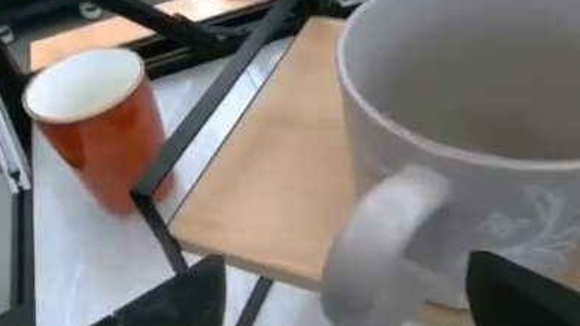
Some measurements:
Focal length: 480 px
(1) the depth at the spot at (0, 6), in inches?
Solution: 89.7 in.
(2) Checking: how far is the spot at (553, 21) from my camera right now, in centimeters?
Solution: Maybe 16.8 cm.
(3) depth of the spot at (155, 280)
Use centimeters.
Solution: The camera is 37.3 cm from the spot at (155, 280).
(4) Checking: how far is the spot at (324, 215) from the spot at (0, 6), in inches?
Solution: 101.5 in or so.
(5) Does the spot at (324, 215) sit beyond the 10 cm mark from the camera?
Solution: Yes.
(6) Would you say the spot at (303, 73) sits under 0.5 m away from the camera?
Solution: Yes.
